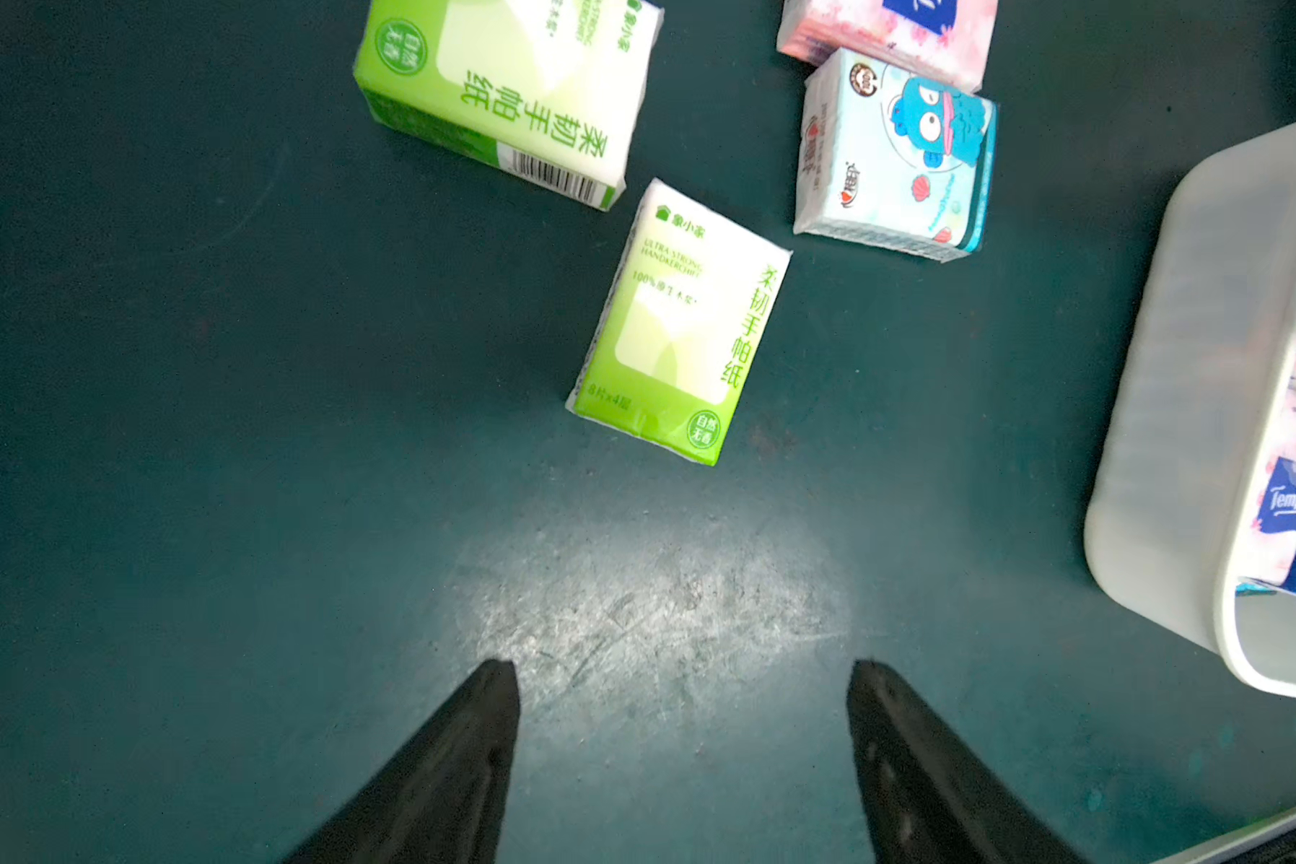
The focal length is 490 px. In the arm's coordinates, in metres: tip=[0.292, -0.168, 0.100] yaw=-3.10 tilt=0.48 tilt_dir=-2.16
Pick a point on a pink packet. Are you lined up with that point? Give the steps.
Pink packet: at (931, 35)
Spot straight below the gripper: (616, 544)
Offset right in the picture: about 0.106 m
Offset up in the picture: about 0.168 m
Picture right, in the arm's axes = (cos(yaw), sin(yaw)) = (cos(-3.10), sin(-3.10)) = (-0.999, -0.042)
Picture up, in the arm's axes = (-sin(yaw), cos(yaw)) = (0.042, -0.999)
Move = offset right * picture right + offset up * picture up = 0.106 * (-0.999, -0.042) + 0.168 * (0.042, -0.999) = (-0.099, -0.172) m
Goal = tip + move = (0.292, -0.168) + (-0.099, -0.172) = (0.193, -0.340) m
Length of the move = sqrt((-0.099)^2 + (-0.172)^2) = 0.198 m
Lined up (within 0.02 m)? 0.198 >= 0.02, so no
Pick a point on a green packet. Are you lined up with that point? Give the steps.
Green packet: at (690, 299)
Spot straight below the gripper: (616, 544)
Offset right in the picture: about 0.020 m
Offset up in the picture: about 0.081 m
Picture right, in the arm's axes = (cos(yaw), sin(yaw)) = (cos(-3.10), sin(-3.10)) = (-0.999, -0.042)
Picture up, in the arm's axes = (-sin(yaw), cos(yaw)) = (0.042, -0.999)
Move = offset right * picture right + offset up * picture up = 0.020 * (-0.999, -0.042) + 0.081 * (0.042, -0.999) = (-0.017, -0.082) m
Goal = tip + move = (0.292, -0.168) + (-0.017, -0.082) = (0.275, -0.250) m
Length of the move = sqrt((-0.017)^2 + (-0.082)^2) = 0.084 m
Lined up (within 0.02 m)? 0.084 >= 0.02, so no
